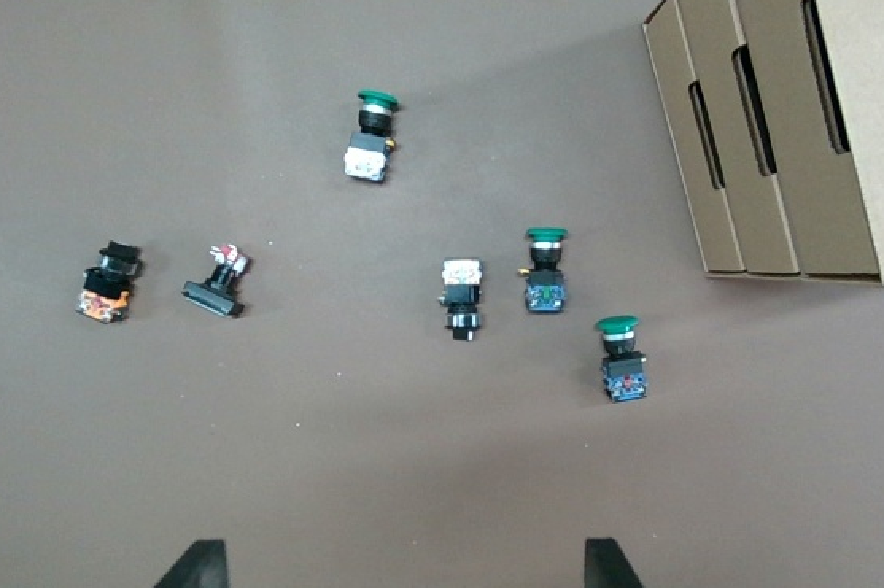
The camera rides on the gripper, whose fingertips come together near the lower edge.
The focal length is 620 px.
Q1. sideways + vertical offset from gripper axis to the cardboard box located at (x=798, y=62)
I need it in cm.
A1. 22.2 centimeters right; 19.7 centimeters up

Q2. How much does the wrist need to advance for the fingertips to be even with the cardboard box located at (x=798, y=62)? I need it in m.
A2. 0.218 meters

